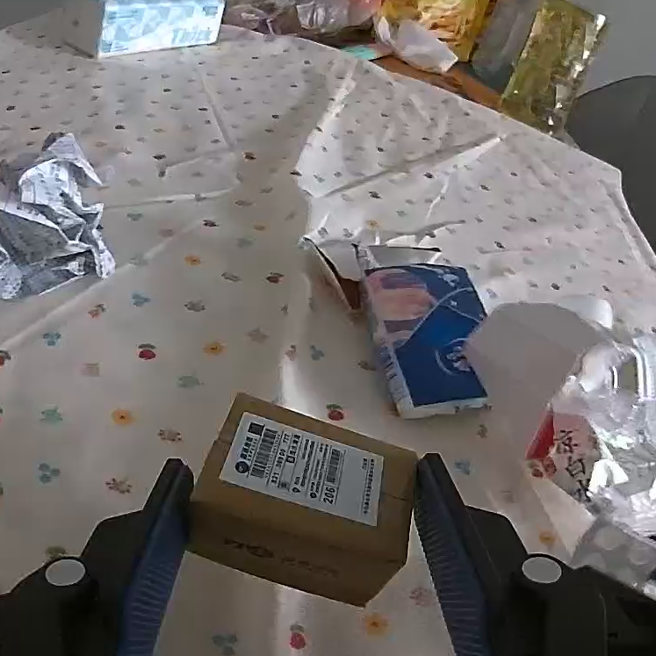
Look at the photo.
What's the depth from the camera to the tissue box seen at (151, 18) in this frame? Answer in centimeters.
41.5 centimeters
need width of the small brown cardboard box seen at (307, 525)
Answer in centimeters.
4.5 centimeters
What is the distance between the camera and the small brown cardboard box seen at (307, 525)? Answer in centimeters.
10.3 centimeters
